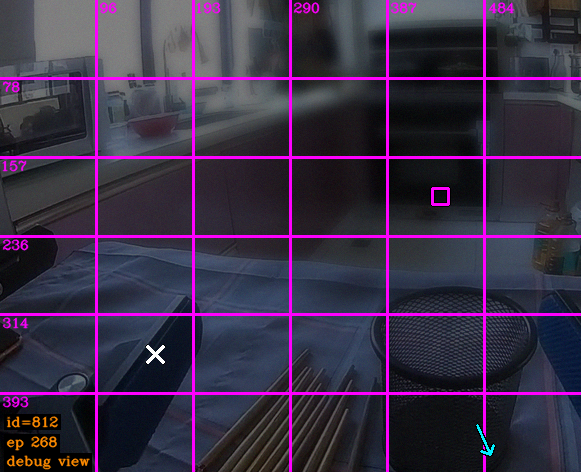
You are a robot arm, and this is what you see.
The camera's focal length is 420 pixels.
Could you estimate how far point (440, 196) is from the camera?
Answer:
243.1 cm
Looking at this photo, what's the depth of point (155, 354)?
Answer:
9.2 cm
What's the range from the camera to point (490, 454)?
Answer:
19.8 cm
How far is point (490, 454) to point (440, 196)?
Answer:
240.5 cm
